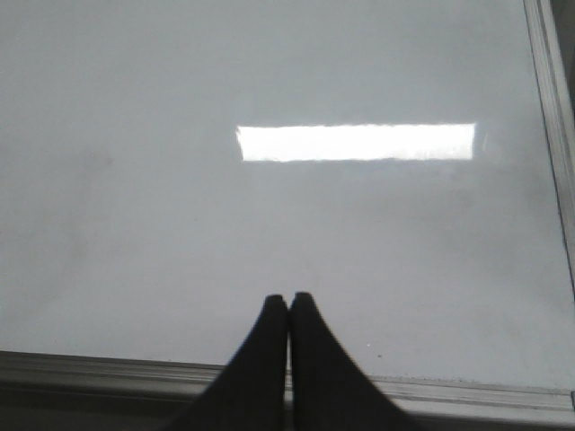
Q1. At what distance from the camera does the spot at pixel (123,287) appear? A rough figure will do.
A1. The distance from the camera to the spot at pixel (123,287) is 0.29 m.

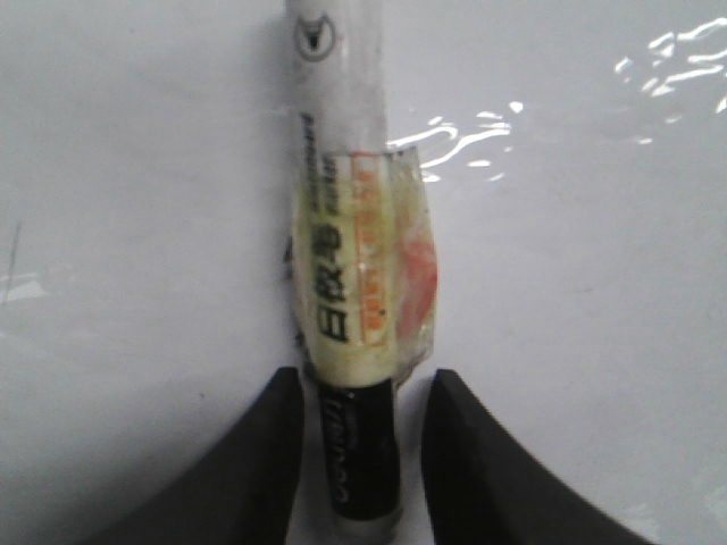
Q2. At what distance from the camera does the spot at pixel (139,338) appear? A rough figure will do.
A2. The distance from the camera to the spot at pixel (139,338) is 0.12 m.

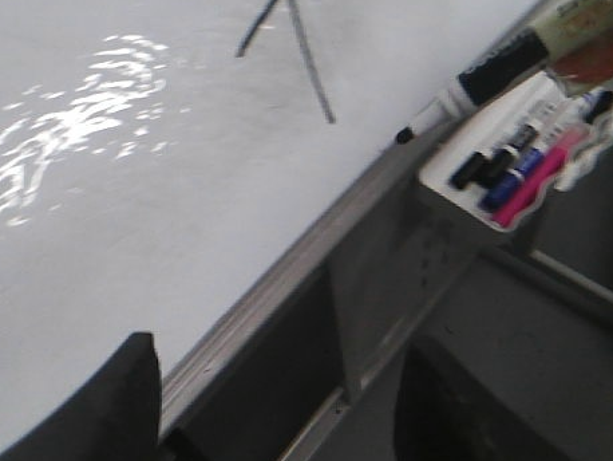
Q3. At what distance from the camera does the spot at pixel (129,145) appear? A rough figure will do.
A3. The distance from the camera to the spot at pixel (129,145) is 0.29 m.

